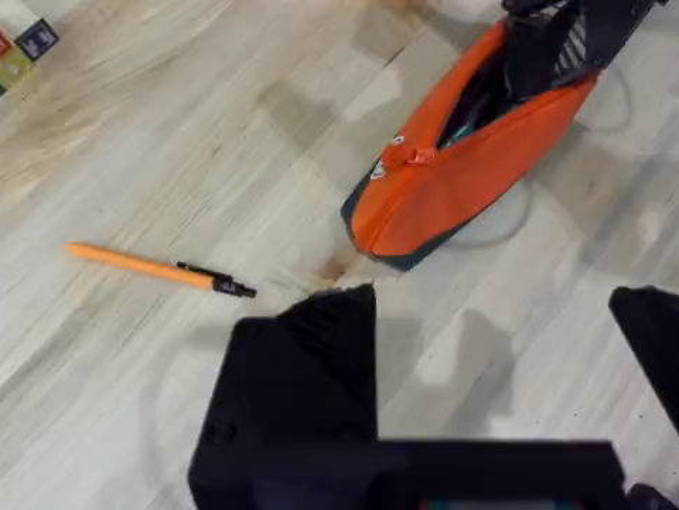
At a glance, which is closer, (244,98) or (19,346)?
(19,346)

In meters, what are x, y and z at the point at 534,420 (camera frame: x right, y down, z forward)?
(0.156, 0.132, 0.400)

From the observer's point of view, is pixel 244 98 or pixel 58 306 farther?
pixel 244 98

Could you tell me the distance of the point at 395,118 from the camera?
1.465 feet

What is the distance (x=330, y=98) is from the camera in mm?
447

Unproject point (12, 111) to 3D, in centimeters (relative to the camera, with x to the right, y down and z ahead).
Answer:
(-25.9, -11.4, 43.1)

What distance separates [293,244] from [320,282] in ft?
0.125

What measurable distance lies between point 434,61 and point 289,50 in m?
0.129

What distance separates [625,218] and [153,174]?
40.3 centimetres

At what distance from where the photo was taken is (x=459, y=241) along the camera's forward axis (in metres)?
0.427

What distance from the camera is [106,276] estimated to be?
408 mm

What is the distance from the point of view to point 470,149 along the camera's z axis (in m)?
0.339

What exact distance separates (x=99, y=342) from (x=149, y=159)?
14.7cm

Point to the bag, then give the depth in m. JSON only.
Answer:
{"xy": [474, 162], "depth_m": 0.349}

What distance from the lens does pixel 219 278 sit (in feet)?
1.324

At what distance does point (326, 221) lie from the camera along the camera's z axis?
425 millimetres

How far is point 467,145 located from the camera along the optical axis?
0.336m
